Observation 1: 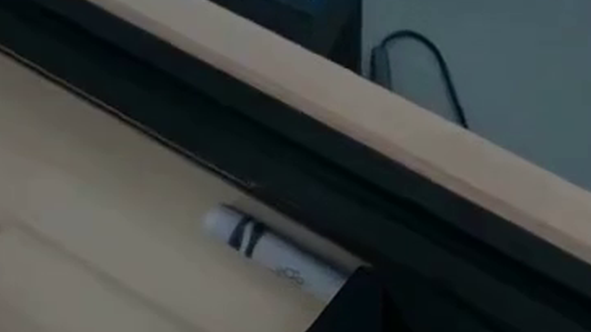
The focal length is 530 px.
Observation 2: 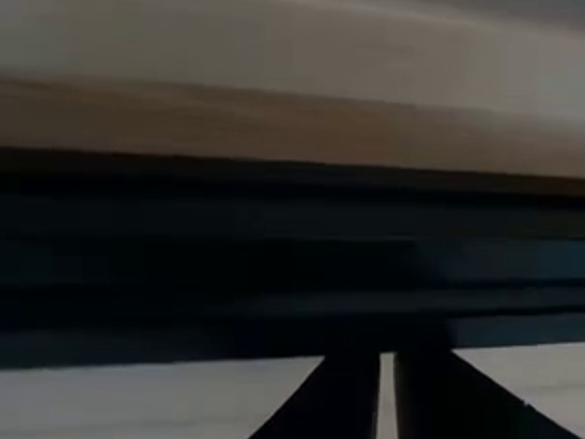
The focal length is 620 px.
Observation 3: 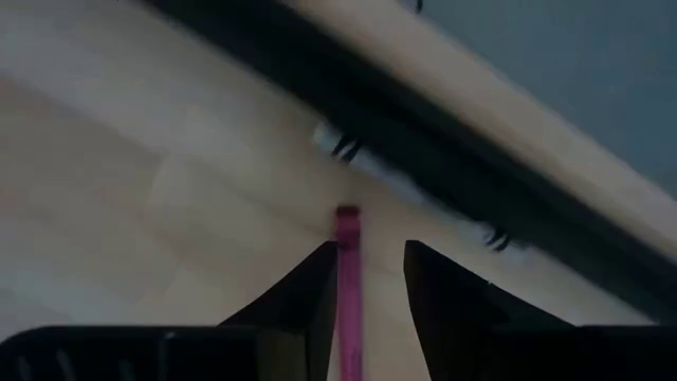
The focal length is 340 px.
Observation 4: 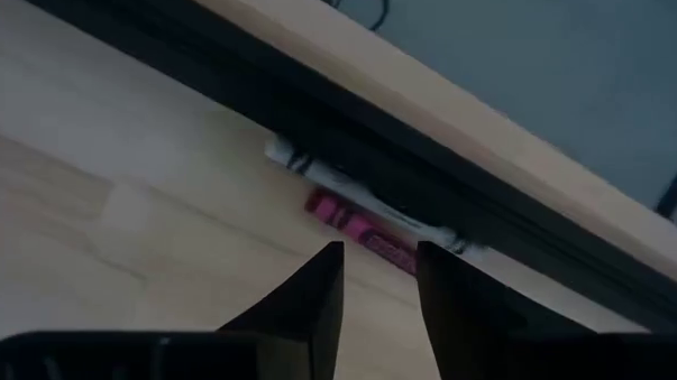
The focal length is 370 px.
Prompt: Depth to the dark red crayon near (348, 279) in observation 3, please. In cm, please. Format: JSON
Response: {"answer_cm": 12.5}

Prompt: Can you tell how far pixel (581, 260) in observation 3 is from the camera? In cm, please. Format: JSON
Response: {"answer_cm": 11.3}

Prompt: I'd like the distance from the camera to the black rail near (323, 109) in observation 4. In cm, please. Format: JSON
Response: {"answer_cm": 10.4}

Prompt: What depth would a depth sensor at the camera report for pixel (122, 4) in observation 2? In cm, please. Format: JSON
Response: {"answer_cm": 7.4}

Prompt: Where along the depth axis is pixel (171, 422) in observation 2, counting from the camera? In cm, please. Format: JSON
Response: {"answer_cm": 11.5}

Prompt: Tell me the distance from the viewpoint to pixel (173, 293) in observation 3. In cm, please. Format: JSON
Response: {"answer_cm": 12.6}

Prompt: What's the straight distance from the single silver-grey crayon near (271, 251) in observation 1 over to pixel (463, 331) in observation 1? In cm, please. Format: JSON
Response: {"answer_cm": 6.2}

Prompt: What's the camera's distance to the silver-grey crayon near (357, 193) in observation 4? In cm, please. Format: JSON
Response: {"answer_cm": 12.0}

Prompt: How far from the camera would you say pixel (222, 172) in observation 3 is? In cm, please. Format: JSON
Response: {"answer_cm": 11.8}

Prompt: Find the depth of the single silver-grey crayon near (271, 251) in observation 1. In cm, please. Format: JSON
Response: {"answer_cm": 12.7}

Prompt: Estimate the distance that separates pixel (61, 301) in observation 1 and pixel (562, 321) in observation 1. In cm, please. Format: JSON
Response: {"answer_cm": 11.8}

